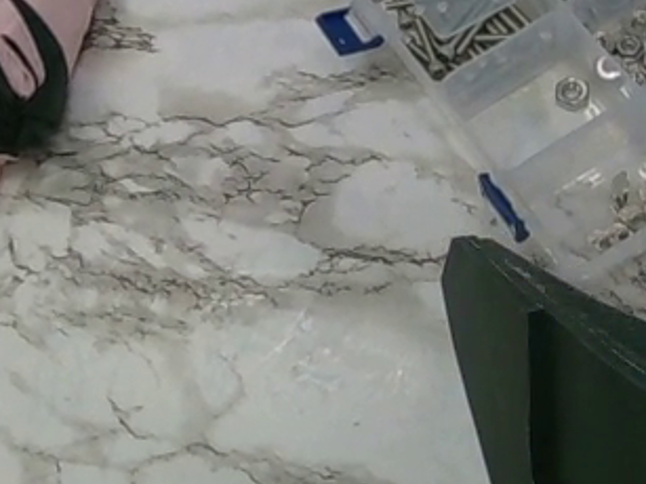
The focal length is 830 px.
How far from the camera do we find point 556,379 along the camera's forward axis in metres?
0.105

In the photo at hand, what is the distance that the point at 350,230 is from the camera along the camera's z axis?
0.394 meters

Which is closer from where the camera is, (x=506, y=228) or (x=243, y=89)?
(x=506, y=228)

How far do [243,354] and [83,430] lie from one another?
88 mm

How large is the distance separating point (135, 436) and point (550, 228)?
211 millimetres

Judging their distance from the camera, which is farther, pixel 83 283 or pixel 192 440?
pixel 83 283

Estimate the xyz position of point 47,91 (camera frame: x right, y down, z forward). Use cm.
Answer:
(-15.0, -8.1, 43.3)

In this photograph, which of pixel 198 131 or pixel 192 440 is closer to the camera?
pixel 192 440

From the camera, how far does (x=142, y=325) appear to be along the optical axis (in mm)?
409

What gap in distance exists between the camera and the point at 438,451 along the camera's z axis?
1.165 feet

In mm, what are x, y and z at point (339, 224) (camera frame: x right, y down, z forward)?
(7, -9, 396)

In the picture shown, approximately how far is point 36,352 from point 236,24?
0.674 ft

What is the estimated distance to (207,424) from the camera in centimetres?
38.4

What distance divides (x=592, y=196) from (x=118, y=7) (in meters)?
0.288

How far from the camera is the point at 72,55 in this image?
0.454 metres

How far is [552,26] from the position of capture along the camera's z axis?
35.3 centimetres

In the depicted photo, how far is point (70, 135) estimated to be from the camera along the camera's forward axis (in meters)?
0.457

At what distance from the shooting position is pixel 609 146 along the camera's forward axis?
1.180 ft

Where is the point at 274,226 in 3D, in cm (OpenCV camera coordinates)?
(-2.4, -0.8, 40.5)

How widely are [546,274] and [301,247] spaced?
276mm

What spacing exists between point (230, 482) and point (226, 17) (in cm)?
24.4
